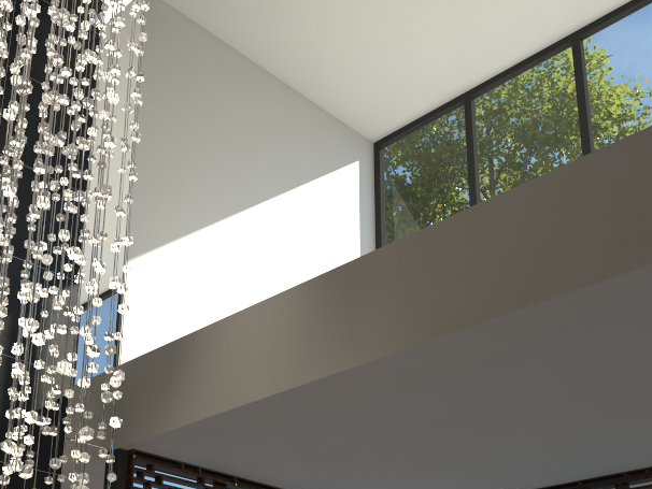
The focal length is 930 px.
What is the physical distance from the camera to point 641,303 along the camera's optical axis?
11.1 feet

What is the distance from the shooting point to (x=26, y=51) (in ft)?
11.0

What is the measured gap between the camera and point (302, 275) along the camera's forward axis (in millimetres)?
6646

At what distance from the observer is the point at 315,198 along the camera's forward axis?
707cm

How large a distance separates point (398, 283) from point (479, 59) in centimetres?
361

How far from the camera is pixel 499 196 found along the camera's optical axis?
145 inches

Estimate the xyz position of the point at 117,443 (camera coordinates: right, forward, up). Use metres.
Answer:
(-1.13, 4.87, -1.06)

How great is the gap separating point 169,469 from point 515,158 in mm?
3376

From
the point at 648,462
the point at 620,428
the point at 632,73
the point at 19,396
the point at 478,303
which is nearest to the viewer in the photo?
the point at 19,396

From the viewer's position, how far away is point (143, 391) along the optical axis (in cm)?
487

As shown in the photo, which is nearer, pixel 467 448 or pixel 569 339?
pixel 569 339

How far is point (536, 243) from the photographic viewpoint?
3.48 metres

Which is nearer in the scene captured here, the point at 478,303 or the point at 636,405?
the point at 478,303

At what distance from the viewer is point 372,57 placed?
7.05 meters

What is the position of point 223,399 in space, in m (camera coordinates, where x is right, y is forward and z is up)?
(-0.49, 4.39, -0.73)

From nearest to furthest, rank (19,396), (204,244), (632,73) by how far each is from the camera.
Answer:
(19,396)
(204,244)
(632,73)

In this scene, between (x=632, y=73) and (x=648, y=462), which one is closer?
(x=648, y=462)

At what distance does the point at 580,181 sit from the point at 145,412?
8.27 ft

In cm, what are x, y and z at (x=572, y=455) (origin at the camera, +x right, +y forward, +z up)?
(133, 497, -113)

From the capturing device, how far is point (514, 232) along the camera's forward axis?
11.7 feet

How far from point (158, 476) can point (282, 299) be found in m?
1.36

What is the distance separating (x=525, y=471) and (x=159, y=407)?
6.97ft

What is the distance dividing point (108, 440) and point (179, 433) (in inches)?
20.1
